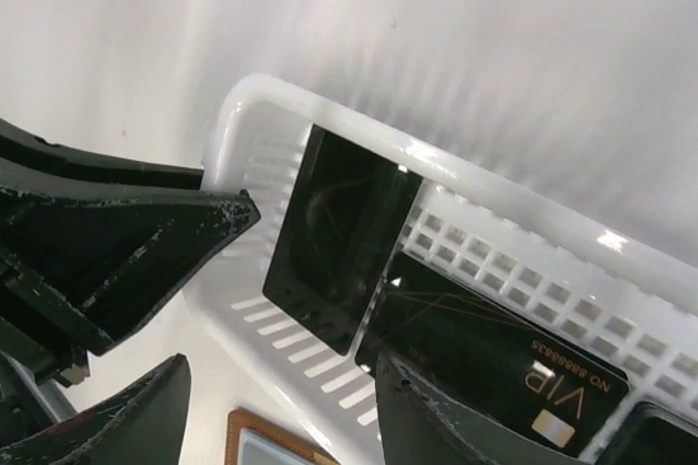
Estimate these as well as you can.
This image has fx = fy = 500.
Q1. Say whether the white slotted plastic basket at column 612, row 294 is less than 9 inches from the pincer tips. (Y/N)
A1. Y

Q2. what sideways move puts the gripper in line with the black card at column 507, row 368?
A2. Close to 7.6 centimeters right.

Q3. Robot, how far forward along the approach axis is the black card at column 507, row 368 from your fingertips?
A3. Roughly 0.9 centimeters.

